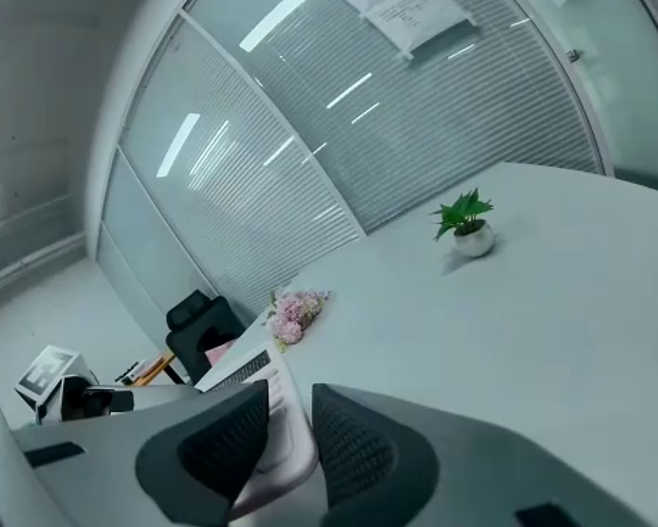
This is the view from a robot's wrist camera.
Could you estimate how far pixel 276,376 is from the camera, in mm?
Somewhere near 145 mm.

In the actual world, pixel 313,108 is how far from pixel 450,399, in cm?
Roughly 105.1 cm.

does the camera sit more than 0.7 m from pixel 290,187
yes

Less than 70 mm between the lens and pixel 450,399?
no

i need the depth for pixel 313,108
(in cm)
It's roughly 84.0 cm from the lens.

